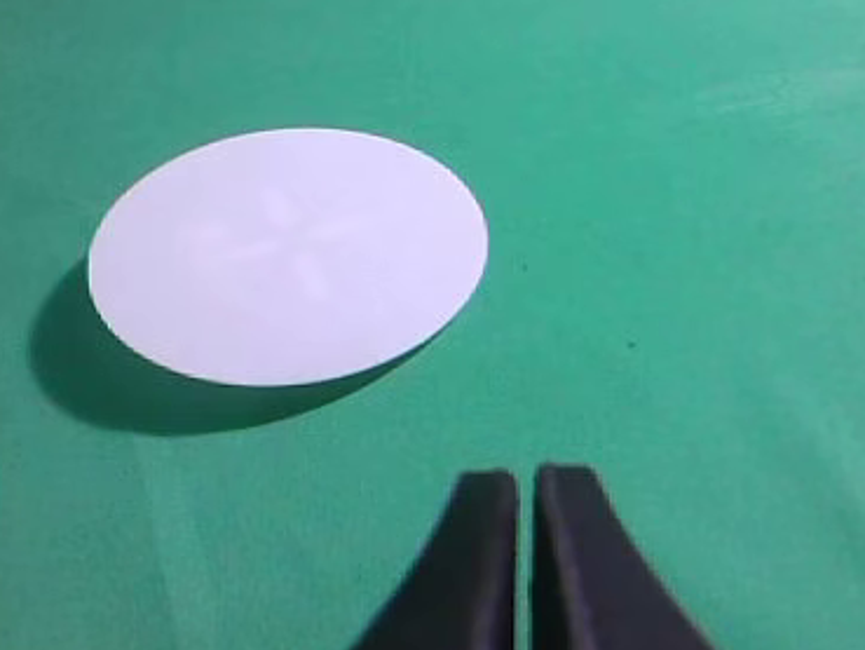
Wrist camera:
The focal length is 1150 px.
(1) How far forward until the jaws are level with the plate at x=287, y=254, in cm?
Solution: 22 cm or so.
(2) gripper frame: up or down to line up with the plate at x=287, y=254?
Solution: Shift down.
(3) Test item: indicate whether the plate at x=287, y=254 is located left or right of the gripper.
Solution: It's left for the plate at x=287, y=254.
